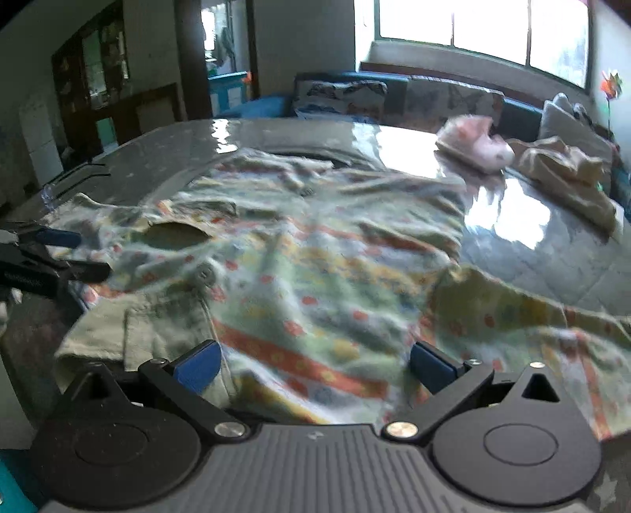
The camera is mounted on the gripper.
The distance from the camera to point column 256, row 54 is 187 cm.
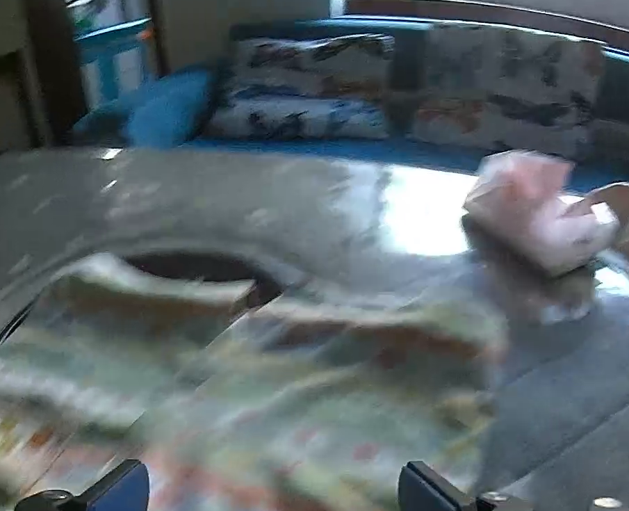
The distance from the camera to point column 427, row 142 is 170 cm.
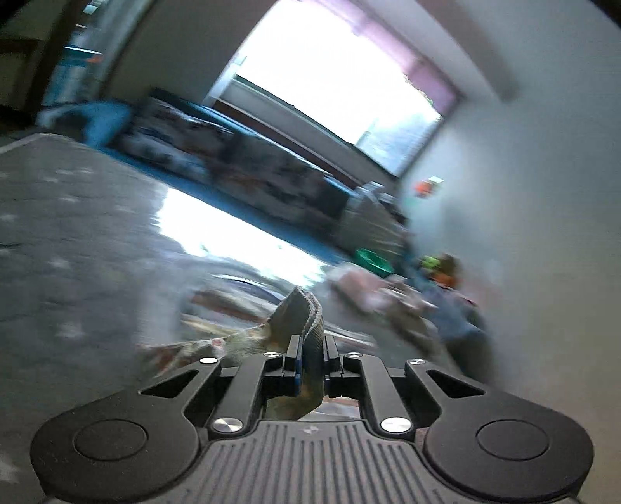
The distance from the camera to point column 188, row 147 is 158 cm.
